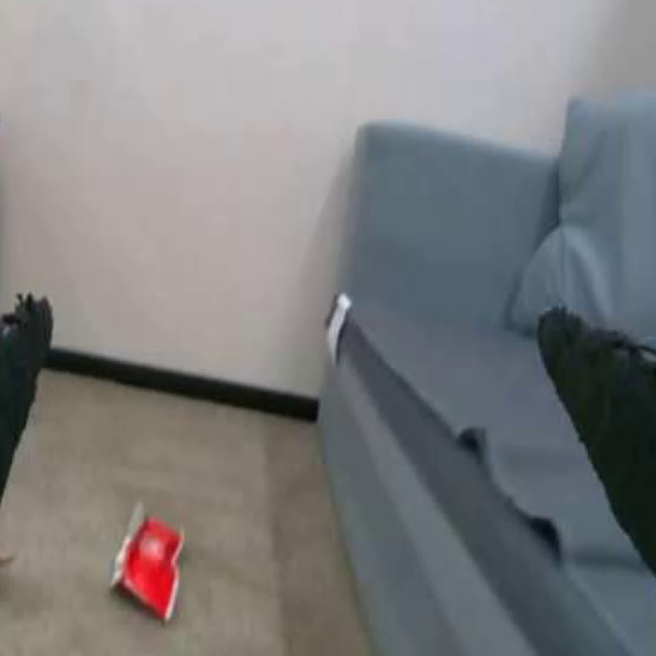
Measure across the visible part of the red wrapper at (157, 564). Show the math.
Real size: about 9.6 cm
Edges: (120, 550), (179, 573)
Apparent size = sqrt((179 - 120)^2 + (573 - 550)^2) = 63 px
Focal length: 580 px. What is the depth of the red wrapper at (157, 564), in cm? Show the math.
Distance from the camera = focal length * real size / apparent size = 580 * 9.6 / 63 = 88.4 cm
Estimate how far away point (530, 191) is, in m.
1.265
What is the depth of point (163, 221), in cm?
142.4
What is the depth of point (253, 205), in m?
1.425
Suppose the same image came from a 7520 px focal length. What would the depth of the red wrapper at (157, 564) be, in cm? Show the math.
Distance from the camera = focal length * real size / apparent size = 7520 * 9.6 / 63 = 1145.9 cm
